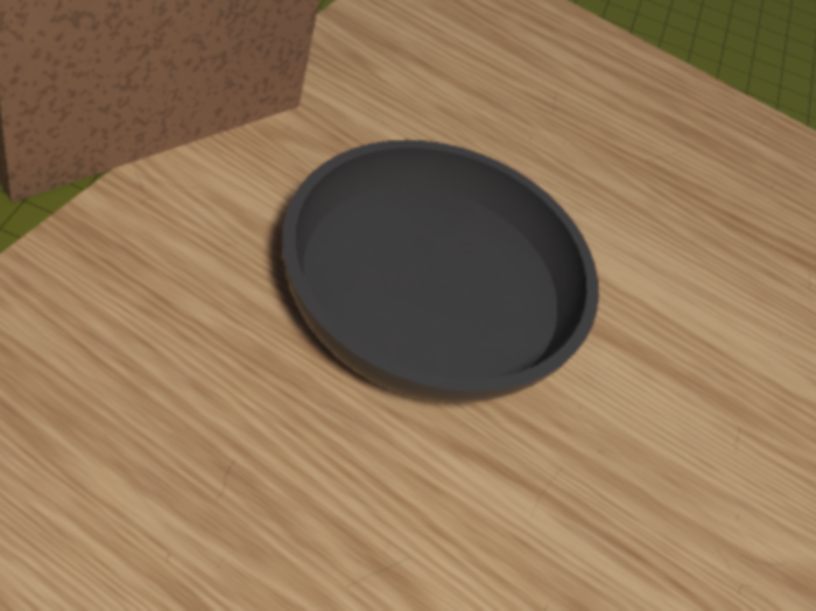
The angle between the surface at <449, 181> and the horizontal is 64 degrees.
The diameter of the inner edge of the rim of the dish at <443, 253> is 8.2 cm.
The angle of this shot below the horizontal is 50 degrees.
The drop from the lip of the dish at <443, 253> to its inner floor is 1.2 cm.
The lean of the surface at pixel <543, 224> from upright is 17 degrees.
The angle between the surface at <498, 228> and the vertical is 89 degrees.
